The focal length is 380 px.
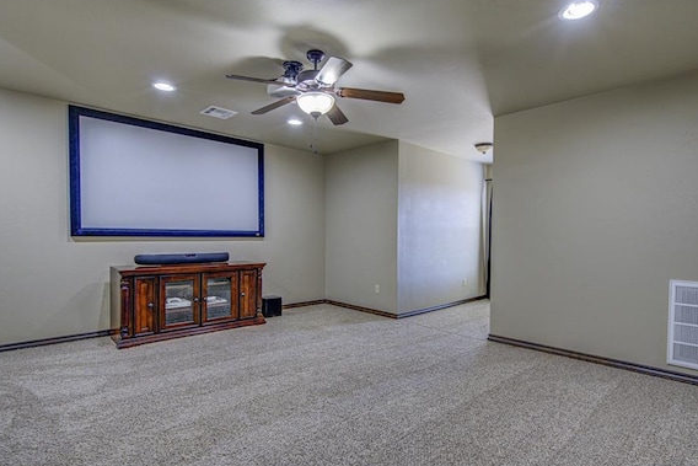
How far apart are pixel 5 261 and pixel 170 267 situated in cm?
144

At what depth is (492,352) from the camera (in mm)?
3810

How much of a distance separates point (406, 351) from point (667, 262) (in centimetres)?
238

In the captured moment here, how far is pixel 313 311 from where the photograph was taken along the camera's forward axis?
18.6 ft

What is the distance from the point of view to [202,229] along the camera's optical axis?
199 inches

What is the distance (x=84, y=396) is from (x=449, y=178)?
5338 mm

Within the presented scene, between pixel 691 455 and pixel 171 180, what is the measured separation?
5.22 metres

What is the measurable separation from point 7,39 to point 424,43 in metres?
2.90

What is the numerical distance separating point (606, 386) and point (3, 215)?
5.56m

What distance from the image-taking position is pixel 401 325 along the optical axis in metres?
4.92

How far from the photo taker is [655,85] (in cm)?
324

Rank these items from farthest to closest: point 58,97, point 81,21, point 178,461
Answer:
1. point 58,97
2. point 81,21
3. point 178,461

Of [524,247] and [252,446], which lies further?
[524,247]

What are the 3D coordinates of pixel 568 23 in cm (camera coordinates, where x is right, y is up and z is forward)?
(136, 129, 240)

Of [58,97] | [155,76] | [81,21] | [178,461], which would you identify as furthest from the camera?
[58,97]

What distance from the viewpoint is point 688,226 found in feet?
10.1

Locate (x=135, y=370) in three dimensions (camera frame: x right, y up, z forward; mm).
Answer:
(-1808, -1170, 3235)

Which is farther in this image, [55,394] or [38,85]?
[38,85]

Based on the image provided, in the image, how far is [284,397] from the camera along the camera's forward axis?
107 inches

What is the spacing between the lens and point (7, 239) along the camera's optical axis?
12.3 ft

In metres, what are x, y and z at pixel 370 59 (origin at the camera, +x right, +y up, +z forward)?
(0.16, 1.30, 2.93)

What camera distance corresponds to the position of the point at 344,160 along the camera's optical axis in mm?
6131

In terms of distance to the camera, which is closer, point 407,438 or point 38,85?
point 407,438
